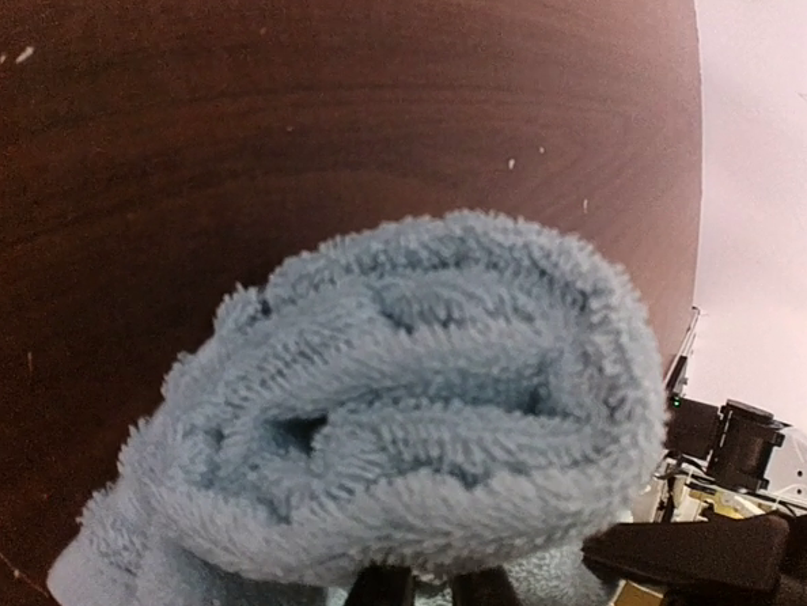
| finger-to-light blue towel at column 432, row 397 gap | 47 millimeters |
